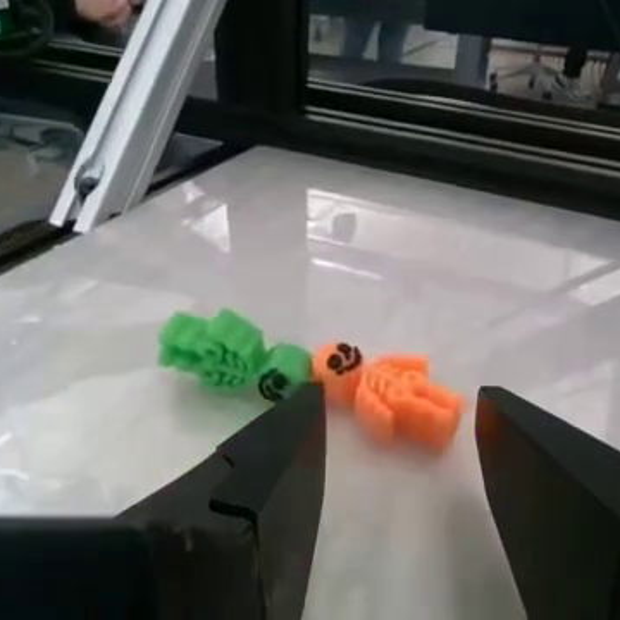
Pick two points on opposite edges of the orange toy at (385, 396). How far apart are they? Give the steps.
Physical size ≈ 1.9 cm
Edge pixels: (378, 439), (392, 356)
Apparent size = √((392 − 378)² + (439 − 356)²) = 84 px
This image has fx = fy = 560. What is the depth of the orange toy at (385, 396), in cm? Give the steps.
Distance from the camera = focal length × physical size ÷ apparent size = 560 × 1.9 ÷ 84 = 12.7 cm
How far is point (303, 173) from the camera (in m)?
0.26
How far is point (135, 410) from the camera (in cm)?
12.8
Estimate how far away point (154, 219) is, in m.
0.21
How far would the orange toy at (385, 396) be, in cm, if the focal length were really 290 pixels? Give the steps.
Distance from the camera = focal length × physical size ÷ apparent size = 290 × 1.9 ÷ 84 = 6.6 cm
